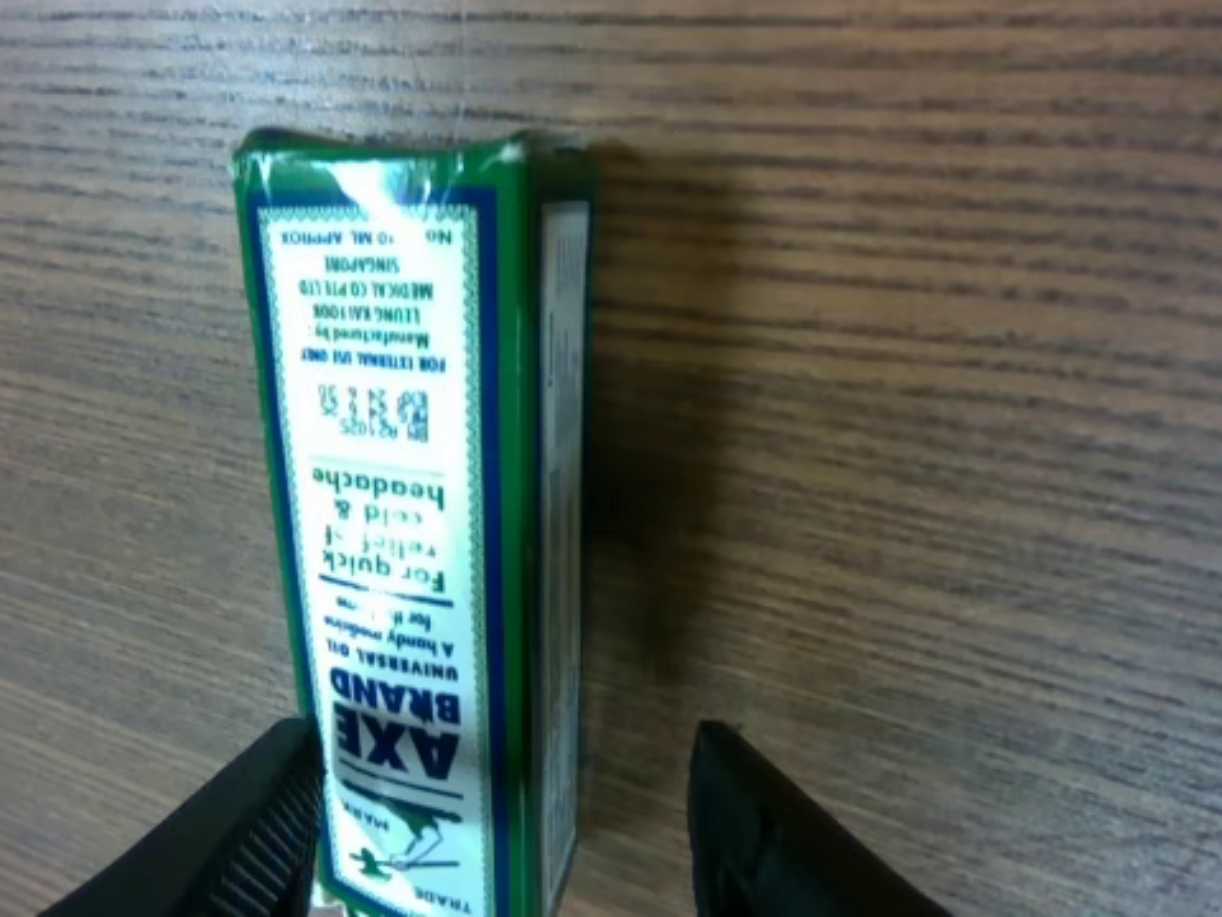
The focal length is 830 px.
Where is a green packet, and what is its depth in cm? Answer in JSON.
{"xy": [413, 245], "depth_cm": 7.4}
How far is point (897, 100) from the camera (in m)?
0.080
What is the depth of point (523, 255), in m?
0.072
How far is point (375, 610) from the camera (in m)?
0.087
